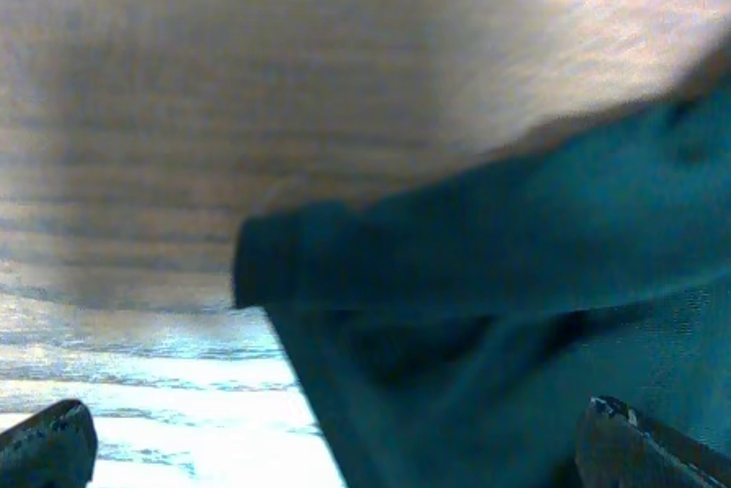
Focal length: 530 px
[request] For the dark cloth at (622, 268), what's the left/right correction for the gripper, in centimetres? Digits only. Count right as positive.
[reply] 8.8
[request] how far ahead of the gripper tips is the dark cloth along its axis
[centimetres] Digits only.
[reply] 7.2
